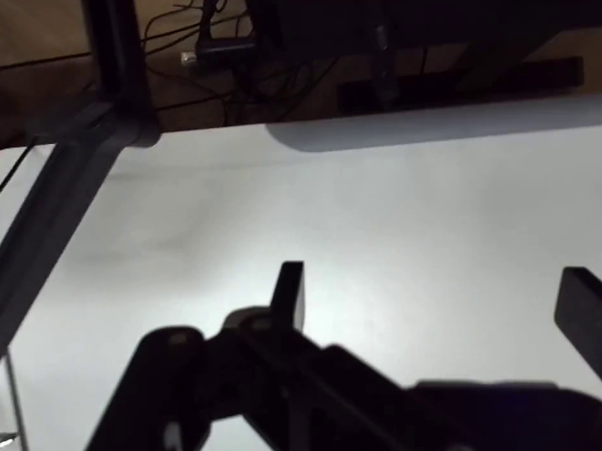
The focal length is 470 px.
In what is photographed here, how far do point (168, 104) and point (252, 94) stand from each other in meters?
0.23

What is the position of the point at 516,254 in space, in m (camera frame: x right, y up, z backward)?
(0.230, -0.031, -0.484)

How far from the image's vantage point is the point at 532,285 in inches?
19.09

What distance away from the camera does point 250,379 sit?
0.381ft

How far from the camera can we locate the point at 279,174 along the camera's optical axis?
1.666 feet

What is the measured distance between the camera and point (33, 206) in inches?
10.35

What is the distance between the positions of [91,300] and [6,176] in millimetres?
156

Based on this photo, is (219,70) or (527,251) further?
(219,70)

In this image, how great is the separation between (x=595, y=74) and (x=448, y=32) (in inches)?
39.60

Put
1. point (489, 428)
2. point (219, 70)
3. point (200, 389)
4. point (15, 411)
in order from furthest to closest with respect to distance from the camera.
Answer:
point (219, 70), point (15, 411), point (200, 389), point (489, 428)

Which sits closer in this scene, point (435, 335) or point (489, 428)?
point (489, 428)

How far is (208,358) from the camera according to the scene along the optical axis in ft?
0.37

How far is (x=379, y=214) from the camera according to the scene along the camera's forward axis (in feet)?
1.63

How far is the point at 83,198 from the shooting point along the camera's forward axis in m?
0.27

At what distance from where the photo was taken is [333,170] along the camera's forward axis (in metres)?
0.50

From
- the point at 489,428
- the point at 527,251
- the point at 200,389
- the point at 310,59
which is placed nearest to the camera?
the point at 489,428

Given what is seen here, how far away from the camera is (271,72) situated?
1.27 meters

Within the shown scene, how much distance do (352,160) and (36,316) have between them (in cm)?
39.0

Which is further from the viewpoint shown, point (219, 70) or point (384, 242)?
point (219, 70)

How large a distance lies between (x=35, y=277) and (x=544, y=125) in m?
0.46

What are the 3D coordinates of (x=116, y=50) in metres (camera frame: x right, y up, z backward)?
(-0.099, 0.095, -0.268)

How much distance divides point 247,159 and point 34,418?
1.265 feet

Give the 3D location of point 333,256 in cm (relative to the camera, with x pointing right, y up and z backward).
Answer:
(3.6, -3.3, -50.8)
